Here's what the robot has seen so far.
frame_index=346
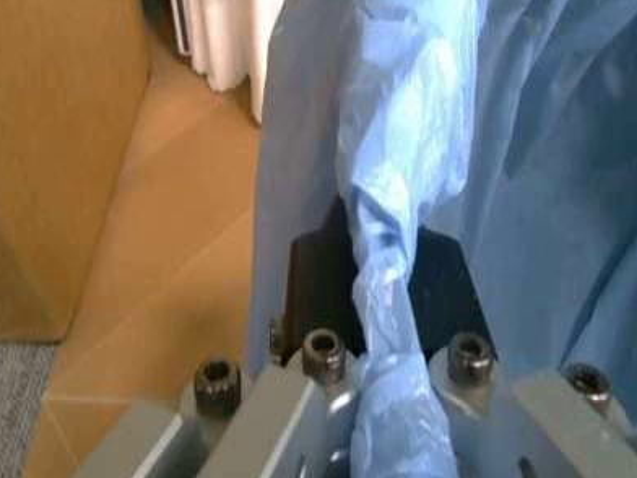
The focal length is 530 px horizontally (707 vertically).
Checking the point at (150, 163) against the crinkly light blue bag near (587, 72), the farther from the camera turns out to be the point at (150, 163).
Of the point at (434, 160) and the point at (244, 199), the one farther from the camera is the point at (244, 199).
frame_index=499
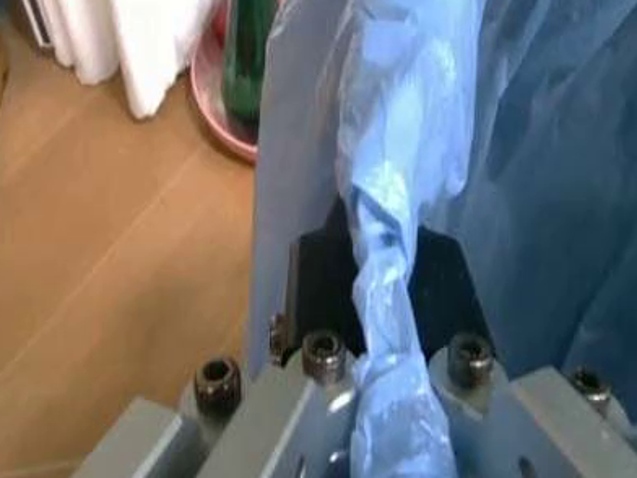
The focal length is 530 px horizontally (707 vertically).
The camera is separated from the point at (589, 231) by 21.7 cm.
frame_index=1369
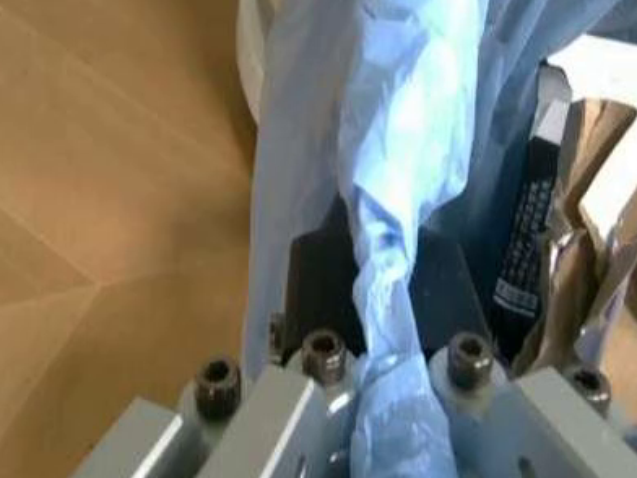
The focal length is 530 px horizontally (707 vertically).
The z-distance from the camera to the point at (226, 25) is 60.5 cm.
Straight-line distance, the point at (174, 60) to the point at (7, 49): 16.9 cm.
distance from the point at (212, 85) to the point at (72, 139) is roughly 14.7 cm
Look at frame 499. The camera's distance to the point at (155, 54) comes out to 55.5 cm.
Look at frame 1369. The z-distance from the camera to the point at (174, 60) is 57.0 cm.
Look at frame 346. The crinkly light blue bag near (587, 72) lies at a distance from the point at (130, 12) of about 55.1 cm.
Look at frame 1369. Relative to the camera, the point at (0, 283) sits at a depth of 44.2 cm.
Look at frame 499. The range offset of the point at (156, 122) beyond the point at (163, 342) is 10.3 cm.
